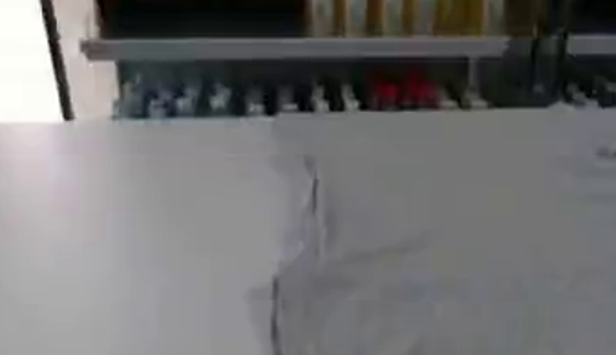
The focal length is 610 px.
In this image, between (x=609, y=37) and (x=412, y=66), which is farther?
(x=412, y=66)

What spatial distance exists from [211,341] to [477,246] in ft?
0.539

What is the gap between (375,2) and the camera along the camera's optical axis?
1287 millimetres

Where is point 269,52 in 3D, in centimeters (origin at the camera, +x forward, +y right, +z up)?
(127.8, -7.6, 25.4)

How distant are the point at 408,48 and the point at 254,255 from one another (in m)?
1.028

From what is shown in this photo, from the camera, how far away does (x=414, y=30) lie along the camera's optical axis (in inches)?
51.36

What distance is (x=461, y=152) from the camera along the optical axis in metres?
0.480

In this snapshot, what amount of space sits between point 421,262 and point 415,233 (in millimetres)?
34

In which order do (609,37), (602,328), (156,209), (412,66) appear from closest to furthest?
1. (602,328)
2. (156,209)
3. (609,37)
4. (412,66)

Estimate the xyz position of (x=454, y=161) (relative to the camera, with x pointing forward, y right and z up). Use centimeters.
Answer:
(46.4, 11.3, 1.1)

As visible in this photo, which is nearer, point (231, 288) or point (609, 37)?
point (231, 288)

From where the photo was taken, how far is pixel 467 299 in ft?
0.965

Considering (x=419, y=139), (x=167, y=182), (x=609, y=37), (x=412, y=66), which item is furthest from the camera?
(x=412, y=66)

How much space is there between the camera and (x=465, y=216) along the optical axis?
37.8 centimetres

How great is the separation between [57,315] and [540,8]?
1138 millimetres

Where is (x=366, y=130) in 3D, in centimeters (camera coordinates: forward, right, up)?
(52.6, 5.1, 3.9)

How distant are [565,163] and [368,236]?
199 millimetres

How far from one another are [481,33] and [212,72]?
2.090 feet

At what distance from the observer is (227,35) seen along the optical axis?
1.270 m

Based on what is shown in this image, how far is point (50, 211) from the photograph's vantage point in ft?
1.282

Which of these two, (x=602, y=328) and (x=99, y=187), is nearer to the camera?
(x=602, y=328)

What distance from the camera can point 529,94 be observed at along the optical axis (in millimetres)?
1246

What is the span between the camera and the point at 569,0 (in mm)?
1152
